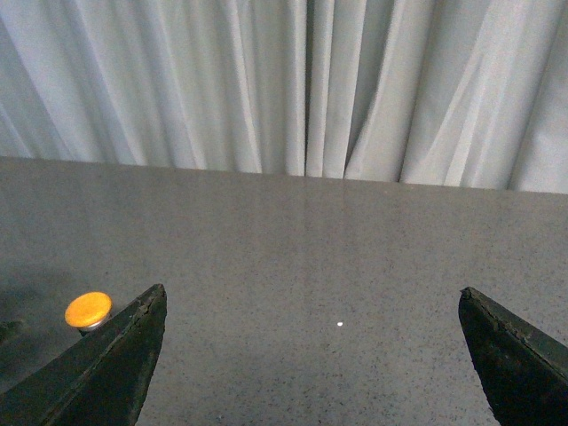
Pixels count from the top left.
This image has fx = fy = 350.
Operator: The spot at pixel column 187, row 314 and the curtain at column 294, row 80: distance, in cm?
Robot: Around 40.1 cm.
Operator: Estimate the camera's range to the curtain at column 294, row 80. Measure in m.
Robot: Roughly 0.578 m.
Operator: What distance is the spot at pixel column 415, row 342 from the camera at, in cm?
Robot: About 35.7 cm.
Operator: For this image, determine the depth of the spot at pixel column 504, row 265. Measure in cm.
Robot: Its depth is about 45.2 cm.
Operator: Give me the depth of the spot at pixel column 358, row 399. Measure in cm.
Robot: Looks like 30.8 cm.
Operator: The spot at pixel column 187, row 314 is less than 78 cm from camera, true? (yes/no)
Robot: yes
